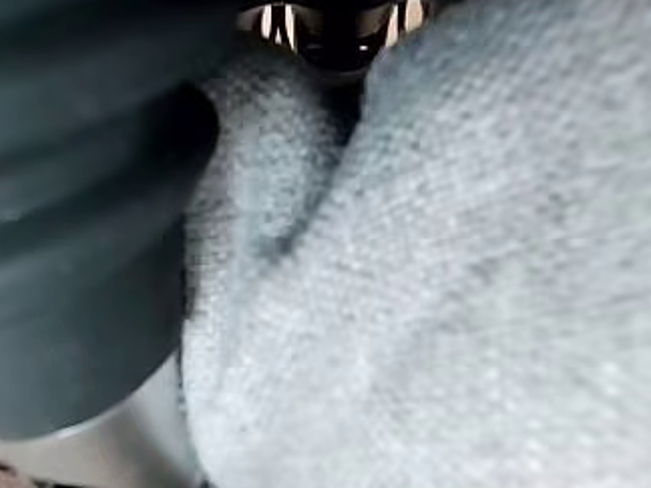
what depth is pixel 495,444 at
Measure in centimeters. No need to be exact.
Looks like 6 cm.

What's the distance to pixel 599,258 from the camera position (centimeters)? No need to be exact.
I'd estimate 6 cm.

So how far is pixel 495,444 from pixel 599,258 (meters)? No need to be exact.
Just about 0.02 m.

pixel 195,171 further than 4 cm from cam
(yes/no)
yes

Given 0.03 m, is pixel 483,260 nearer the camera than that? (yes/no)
no

